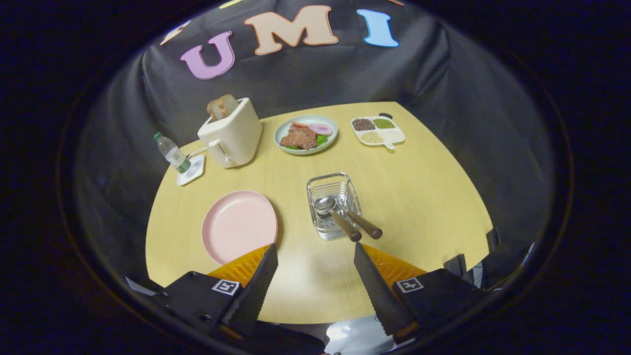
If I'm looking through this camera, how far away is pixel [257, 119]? 0.532 m
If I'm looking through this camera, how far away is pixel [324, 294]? 0.234 m
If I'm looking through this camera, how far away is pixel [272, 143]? 0.522 m
